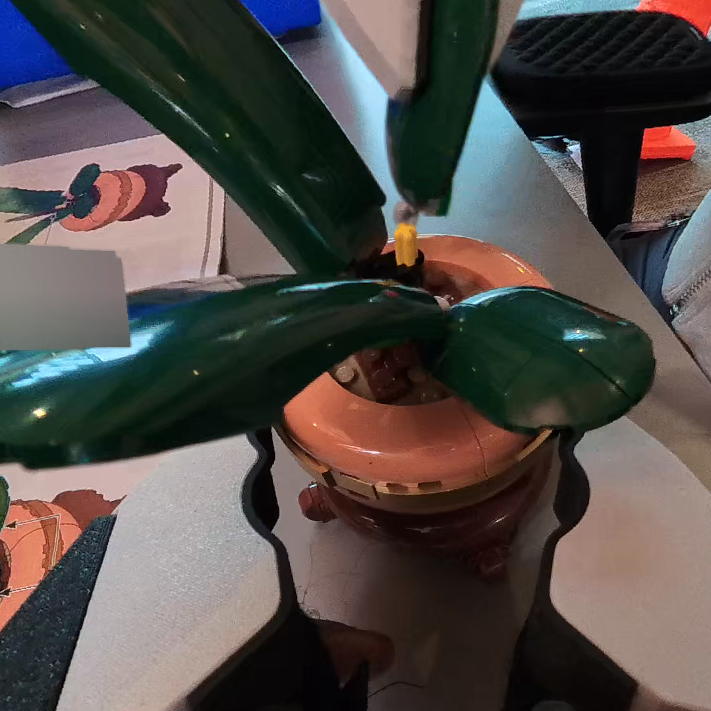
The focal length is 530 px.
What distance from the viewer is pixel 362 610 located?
0.16 metres

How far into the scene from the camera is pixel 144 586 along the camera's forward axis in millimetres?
76

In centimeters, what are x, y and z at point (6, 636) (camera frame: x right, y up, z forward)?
(-4.5, -3.8, 7.1)

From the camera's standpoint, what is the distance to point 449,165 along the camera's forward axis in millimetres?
106

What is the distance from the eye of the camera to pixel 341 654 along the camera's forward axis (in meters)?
0.14

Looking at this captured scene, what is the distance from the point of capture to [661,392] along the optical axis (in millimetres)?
189

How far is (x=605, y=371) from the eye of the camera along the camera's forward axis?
0.08 metres

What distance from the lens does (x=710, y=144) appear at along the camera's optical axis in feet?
4.68

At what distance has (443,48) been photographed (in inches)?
3.97

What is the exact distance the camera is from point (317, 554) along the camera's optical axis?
17.4 cm
